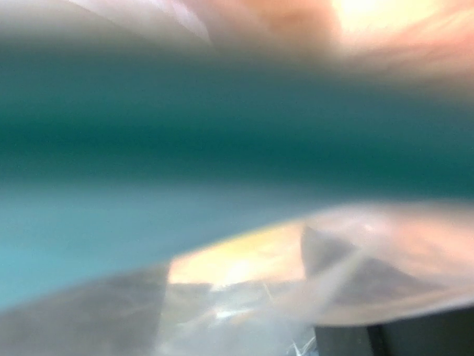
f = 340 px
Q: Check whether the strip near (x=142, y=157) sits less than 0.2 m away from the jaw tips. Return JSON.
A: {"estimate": true}
